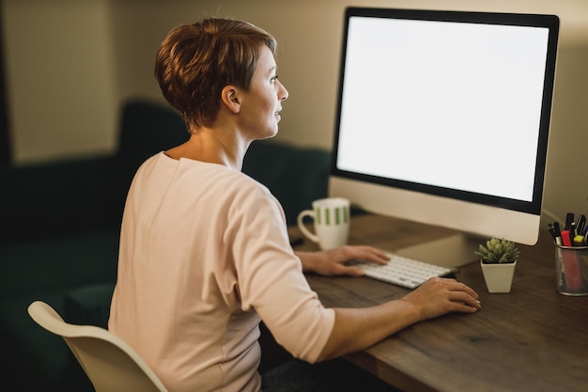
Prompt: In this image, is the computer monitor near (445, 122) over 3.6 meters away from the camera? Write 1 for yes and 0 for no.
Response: 0

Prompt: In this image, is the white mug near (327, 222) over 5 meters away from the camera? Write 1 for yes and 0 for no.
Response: 0

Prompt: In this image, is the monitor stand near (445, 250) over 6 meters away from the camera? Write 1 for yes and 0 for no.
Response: 0

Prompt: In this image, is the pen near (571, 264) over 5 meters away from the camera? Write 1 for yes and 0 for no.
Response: 0

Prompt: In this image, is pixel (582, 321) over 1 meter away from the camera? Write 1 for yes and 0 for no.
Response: 1

